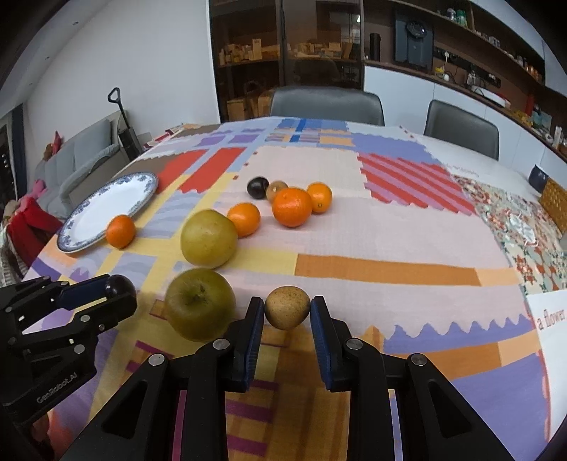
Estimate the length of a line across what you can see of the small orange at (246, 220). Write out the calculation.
Physical span ≈ 3.1 cm
Endpoints: (237, 204), (253, 232)
Span in pixels = √((253 − 237)² + (232 − 204)²) = 32 px
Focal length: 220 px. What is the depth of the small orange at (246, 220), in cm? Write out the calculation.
Distance = focal length × physical span / span in pixels = 220 × 3.1 / 32 = 21.3 cm
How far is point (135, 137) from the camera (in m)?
1.41
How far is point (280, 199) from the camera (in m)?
0.20
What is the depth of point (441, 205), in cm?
24.7
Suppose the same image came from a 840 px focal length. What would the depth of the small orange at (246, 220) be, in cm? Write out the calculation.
Distance = focal length × physical span / span in pixels = 840 × 3.1 / 32 = 81.4 cm
